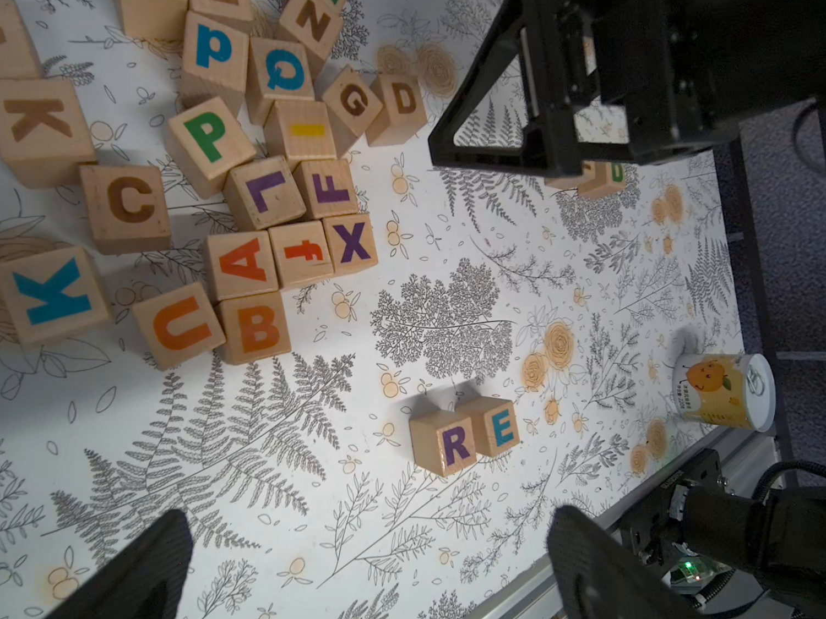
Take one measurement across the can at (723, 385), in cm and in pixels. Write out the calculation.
Physical size ≈ 7.0 cm
Opposite edges: (723, 425), (724, 355)
Size in the image = sqrt((724 - 723)^2 + (425 - 355)^2) = 70 px
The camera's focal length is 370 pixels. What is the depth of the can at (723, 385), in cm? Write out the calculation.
Distance = focal length * physical size / size in the image = 370 * 7.0 / 70 = 37.0 cm
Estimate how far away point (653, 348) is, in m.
0.415
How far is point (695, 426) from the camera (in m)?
0.447
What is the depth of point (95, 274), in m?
0.155
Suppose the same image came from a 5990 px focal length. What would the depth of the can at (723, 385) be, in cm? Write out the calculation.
Distance = focal length * physical size / size in the image = 5990 * 7.0 / 70 = 599.0 cm
